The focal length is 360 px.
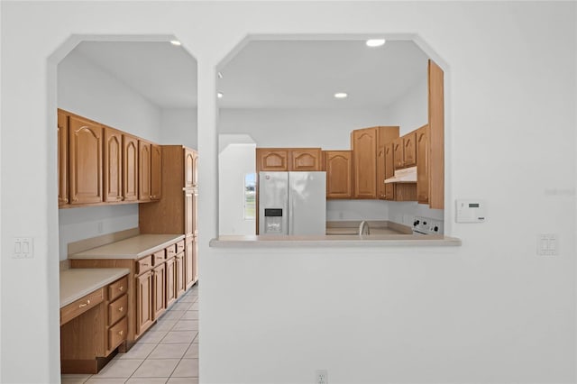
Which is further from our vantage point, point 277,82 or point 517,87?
point 277,82

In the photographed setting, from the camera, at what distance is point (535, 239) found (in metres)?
2.06

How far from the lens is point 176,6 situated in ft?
6.65

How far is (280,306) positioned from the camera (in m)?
2.04

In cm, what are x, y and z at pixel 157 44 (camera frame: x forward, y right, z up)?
(311, -114, 128)

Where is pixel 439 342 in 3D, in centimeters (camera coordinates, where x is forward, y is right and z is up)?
(204, 86, -86)

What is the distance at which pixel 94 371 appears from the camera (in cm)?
273

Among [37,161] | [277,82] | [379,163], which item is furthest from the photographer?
[379,163]

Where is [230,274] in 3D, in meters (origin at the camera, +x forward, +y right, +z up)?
(2.03, -0.33, -0.47)

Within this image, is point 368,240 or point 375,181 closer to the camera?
point 368,240

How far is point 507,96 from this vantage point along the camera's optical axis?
6.71 feet

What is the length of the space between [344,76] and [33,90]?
291cm

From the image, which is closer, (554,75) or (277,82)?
(554,75)

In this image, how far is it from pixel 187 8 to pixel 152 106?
3452 millimetres

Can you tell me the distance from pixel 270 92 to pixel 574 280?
364 centimetres

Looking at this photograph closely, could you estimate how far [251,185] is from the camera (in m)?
5.99

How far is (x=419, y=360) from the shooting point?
204 centimetres

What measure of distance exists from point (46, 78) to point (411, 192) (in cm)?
343

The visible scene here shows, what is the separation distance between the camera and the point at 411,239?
2080 mm

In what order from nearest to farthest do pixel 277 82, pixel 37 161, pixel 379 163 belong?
pixel 37 161, pixel 277 82, pixel 379 163

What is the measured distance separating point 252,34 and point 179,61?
1760mm

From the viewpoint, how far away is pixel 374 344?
204 cm

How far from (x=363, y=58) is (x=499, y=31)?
1501 mm
